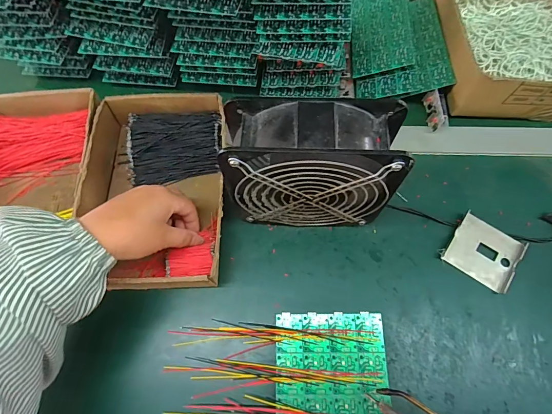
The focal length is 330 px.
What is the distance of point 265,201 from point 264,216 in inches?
1.37

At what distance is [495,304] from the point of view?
33.8 cm

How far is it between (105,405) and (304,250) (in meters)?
0.245

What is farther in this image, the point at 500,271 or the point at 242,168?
the point at 500,271

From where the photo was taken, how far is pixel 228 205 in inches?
14.78

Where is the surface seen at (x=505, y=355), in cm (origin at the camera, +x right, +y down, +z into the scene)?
(22.5, 14.6, 32.0)

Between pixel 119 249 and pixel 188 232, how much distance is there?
83mm

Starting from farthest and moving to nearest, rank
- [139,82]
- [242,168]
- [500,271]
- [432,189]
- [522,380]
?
[139,82]
[432,189]
[500,271]
[522,380]
[242,168]

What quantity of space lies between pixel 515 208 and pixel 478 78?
159 millimetres

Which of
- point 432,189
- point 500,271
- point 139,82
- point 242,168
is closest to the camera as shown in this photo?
point 242,168

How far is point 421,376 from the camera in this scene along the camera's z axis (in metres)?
0.313

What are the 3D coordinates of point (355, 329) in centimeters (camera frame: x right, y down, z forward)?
(7.7, 12.0, 31.6)

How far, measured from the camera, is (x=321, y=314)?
0.322 m

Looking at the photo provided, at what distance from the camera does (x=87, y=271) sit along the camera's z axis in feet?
0.823

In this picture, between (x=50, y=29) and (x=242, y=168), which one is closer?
(x=242, y=168)

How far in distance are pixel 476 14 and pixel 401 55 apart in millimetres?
185

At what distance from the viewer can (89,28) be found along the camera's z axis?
0.412 metres

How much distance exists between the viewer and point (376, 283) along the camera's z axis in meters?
0.348

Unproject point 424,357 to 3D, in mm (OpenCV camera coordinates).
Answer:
(145, 148, 319)

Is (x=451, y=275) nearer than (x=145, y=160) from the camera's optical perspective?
Yes

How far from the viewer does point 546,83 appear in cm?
37.4

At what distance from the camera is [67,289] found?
0.242 metres

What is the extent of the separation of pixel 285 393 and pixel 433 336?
0.157m
